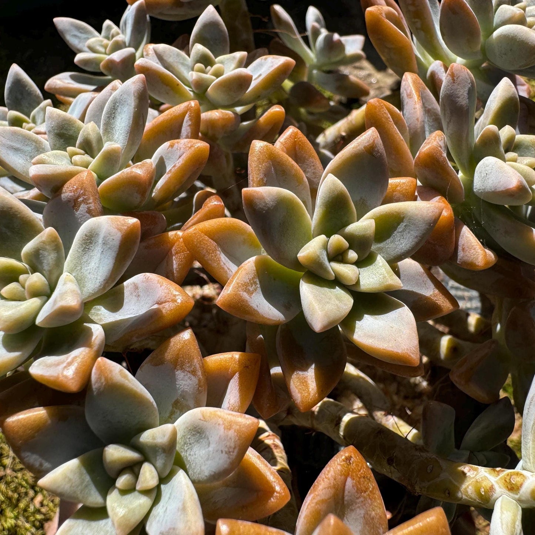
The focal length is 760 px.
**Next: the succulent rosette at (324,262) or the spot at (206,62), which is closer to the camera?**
the succulent rosette at (324,262)

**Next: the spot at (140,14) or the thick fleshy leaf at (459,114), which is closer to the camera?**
the thick fleshy leaf at (459,114)

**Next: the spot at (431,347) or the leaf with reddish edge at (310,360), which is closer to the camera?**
the leaf with reddish edge at (310,360)

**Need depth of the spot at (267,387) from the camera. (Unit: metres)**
0.260 m

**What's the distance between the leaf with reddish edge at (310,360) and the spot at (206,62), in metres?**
0.138 m

